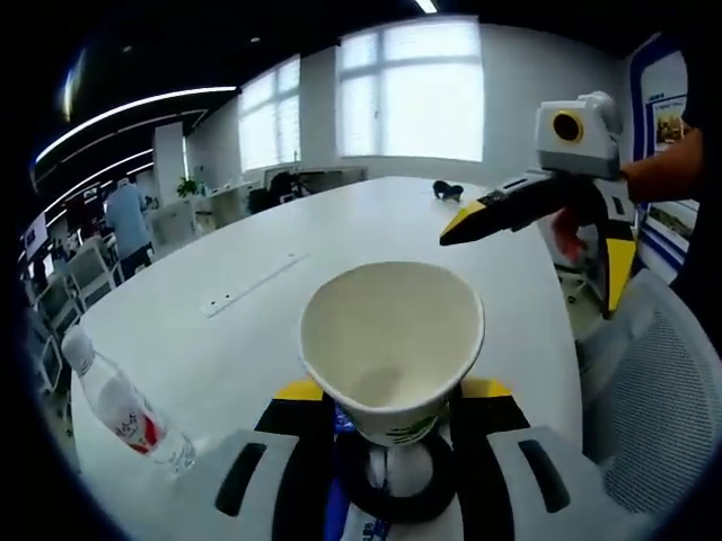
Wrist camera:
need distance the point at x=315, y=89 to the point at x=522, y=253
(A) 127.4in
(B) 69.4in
(A)
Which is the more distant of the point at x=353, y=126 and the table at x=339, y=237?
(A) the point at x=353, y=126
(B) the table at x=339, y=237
(A)
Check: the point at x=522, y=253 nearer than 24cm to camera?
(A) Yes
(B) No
(B)
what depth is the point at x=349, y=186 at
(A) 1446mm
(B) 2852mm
(A)
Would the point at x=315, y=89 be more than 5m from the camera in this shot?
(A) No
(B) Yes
(A)
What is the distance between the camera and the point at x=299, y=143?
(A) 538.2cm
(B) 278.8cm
(B)
